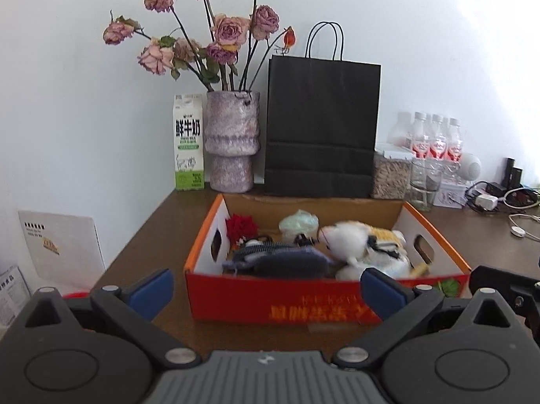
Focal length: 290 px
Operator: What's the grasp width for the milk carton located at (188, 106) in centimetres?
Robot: The width of the milk carton located at (188, 106) is 7.0 cm.
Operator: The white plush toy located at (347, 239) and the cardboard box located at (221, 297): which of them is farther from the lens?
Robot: For the white plush toy located at (347, 239) versus the cardboard box located at (221, 297), the deeper object is the white plush toy.
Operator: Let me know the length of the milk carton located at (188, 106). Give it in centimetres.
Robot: The object referred to as the milk carton located at (188, 106) is roughly 23.3 cm long.
